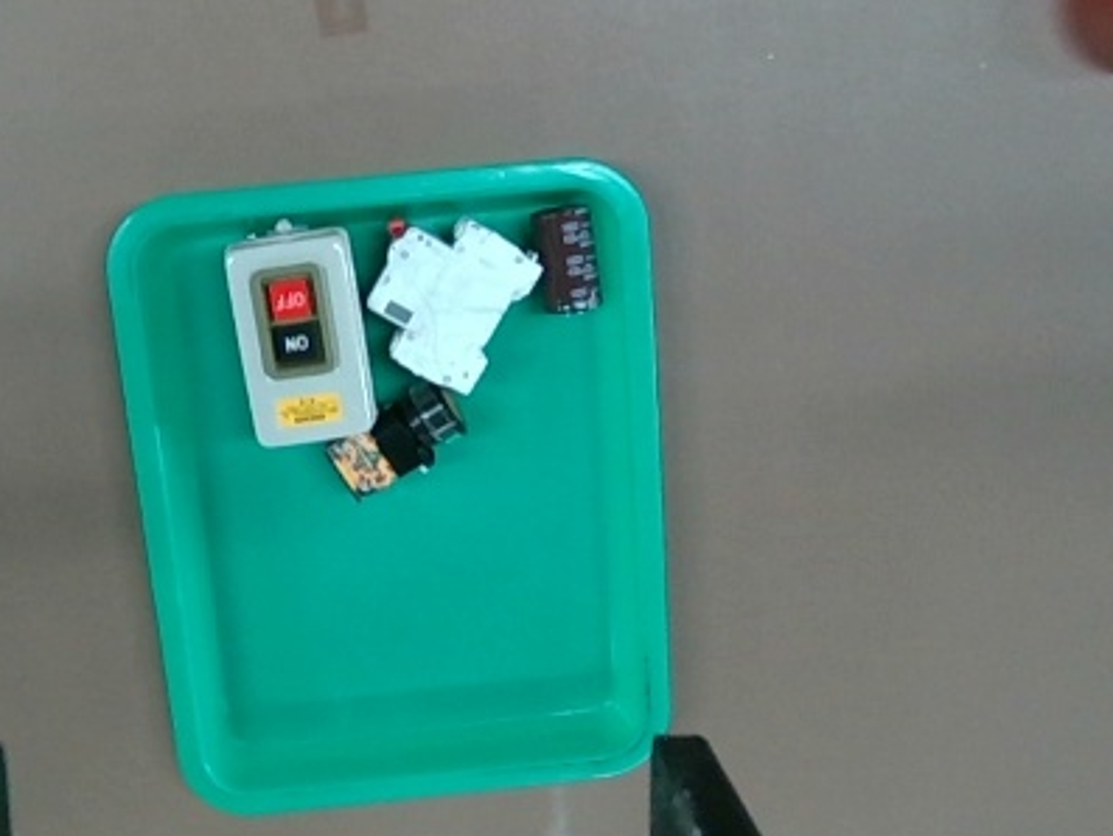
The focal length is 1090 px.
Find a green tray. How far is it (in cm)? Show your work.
Location: (447, 632)
Edge pixels: (371, 176), (429, 791)
Size in pixels = √((429 - 371)² + (791 - 176)²) = 618 px
Actual size ≈ 32.9 cm
Depth = focal length · actual size / size in pixels = 1090 · 32.9 / 618 = 58.0 cm
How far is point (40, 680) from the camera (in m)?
0.594
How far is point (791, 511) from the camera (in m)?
0.590
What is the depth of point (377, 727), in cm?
60.5
